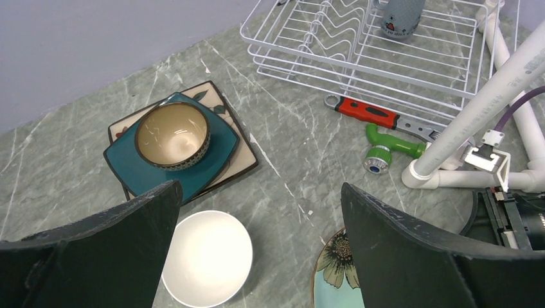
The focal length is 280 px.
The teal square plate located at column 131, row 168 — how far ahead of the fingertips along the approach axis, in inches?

~7.1 inches

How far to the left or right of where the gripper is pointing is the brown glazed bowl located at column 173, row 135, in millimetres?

left: 157 millimetres

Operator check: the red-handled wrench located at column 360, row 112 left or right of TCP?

right

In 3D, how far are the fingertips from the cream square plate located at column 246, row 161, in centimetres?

~30.6 centimetres

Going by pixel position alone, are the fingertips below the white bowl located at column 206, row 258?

no

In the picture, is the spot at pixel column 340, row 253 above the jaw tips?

no

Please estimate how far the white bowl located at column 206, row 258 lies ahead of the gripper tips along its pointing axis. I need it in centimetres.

~4.9 centimetres

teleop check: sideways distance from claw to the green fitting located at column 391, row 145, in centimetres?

right: 19.7 centimetres

